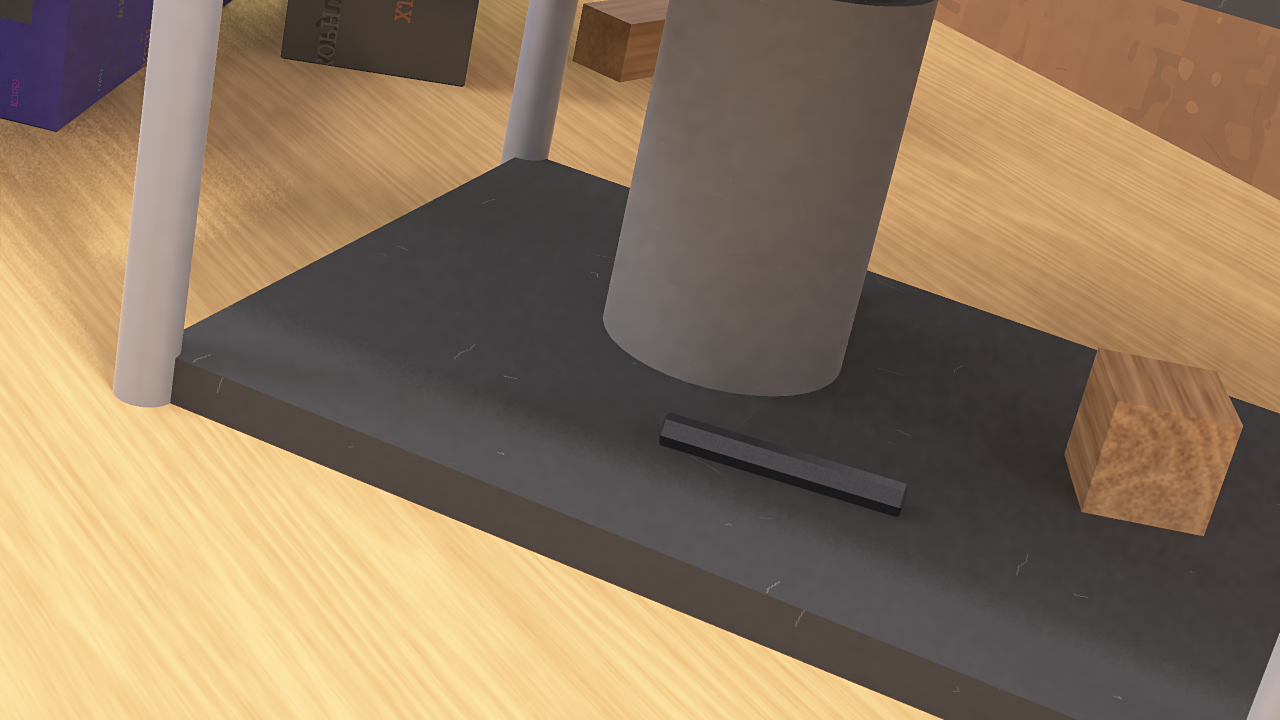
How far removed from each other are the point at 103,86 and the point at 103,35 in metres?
0.020

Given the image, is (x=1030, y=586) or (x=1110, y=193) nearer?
(x=1030, y=586)

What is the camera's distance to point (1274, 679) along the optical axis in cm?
44.5

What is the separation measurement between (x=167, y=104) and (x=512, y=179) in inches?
8.17

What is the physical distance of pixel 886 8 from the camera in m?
0.549

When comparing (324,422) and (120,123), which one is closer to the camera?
(324,422)

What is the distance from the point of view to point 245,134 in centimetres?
73.0

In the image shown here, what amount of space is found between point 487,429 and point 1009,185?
366 mm

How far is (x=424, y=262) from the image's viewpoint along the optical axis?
0.629 metres

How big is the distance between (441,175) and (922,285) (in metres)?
0.169

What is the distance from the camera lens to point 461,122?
784mm

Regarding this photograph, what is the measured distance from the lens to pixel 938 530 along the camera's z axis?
54.1 cm

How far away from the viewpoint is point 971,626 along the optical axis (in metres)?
0.501

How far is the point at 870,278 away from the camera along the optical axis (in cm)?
68.8

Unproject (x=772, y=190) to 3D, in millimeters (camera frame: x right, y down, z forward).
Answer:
(35, -45, 565)

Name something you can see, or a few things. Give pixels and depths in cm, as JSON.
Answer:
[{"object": "cube", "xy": [1152, 442], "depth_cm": 55.7}, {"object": "mug", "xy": [762, 187], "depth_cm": 56.4}]

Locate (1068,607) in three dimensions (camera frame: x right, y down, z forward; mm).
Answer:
(104, 60, 518)

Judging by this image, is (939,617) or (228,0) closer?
(939,617)
